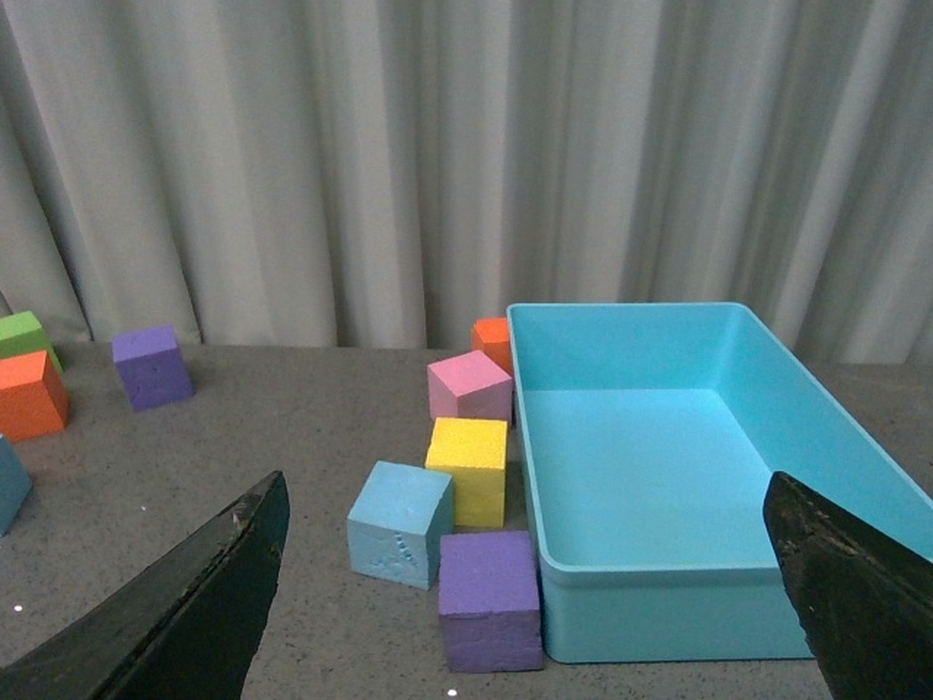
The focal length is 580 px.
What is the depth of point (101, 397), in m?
0.63
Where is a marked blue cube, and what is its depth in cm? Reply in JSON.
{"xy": [400, 516], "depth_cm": 39.8}
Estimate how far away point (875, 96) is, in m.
0.57
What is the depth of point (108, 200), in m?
0.62
